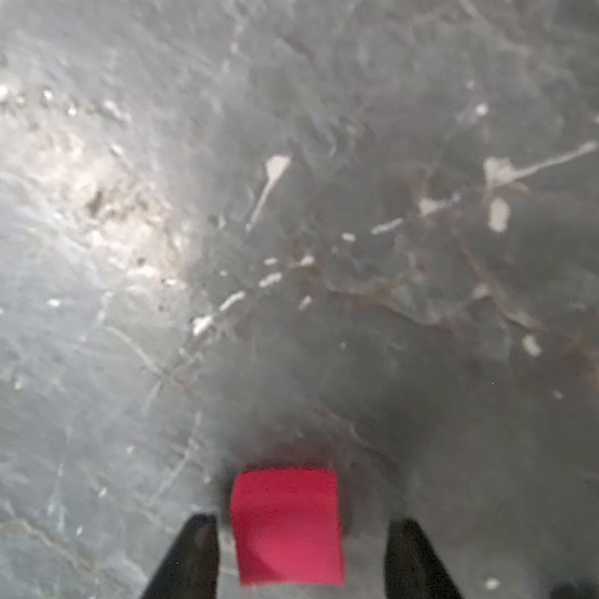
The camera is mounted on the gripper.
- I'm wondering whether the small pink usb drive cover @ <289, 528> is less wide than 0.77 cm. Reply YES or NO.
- NO
